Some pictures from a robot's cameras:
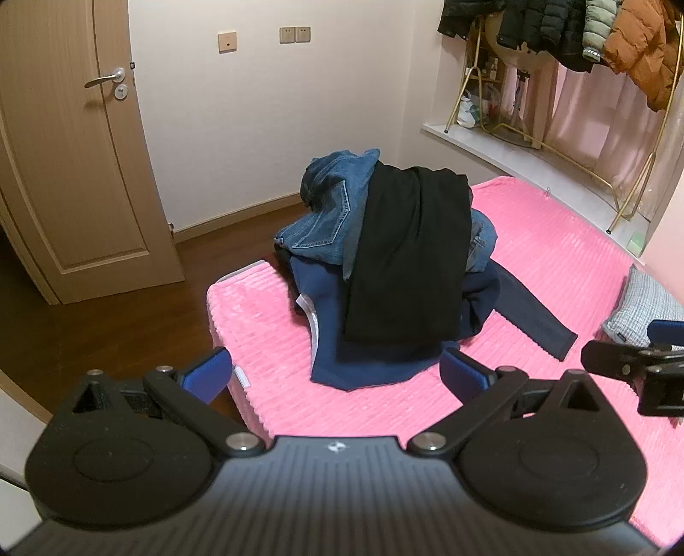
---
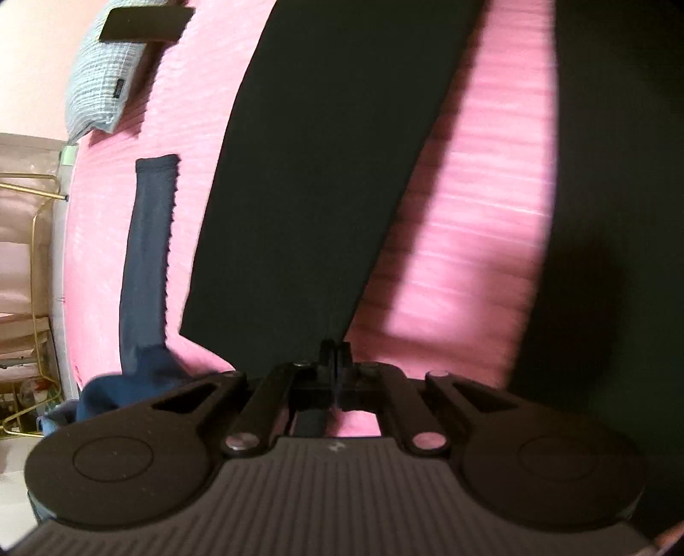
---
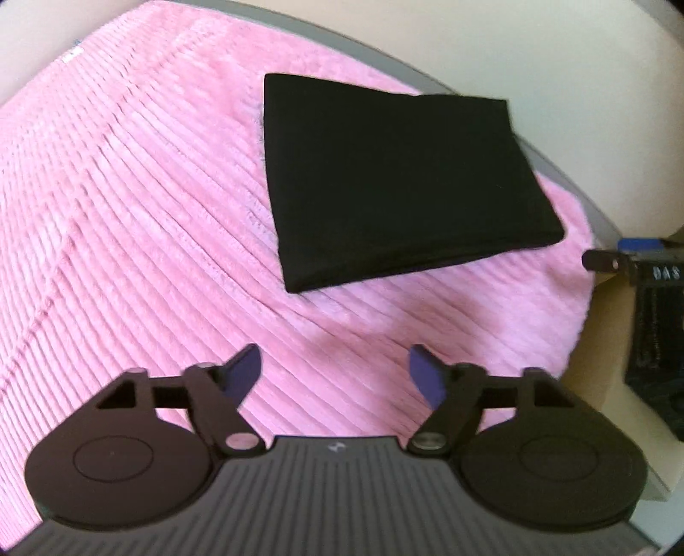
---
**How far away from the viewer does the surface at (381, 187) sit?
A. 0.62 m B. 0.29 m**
B

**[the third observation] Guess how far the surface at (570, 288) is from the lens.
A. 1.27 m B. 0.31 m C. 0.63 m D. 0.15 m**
B

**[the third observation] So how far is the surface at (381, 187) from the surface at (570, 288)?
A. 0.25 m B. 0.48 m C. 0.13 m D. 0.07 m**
A

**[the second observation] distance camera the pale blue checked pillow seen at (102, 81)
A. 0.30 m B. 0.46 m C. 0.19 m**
A

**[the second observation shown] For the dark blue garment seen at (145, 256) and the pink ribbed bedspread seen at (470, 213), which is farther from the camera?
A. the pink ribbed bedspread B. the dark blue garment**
B

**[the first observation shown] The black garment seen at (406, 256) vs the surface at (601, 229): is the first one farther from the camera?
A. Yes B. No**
B

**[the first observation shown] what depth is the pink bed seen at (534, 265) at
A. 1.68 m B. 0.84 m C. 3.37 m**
B

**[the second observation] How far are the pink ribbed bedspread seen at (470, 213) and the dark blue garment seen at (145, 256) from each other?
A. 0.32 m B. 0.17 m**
A

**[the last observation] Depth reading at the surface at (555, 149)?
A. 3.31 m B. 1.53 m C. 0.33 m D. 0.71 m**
C

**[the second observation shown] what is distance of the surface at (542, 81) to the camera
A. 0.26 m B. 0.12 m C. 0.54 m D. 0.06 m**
B

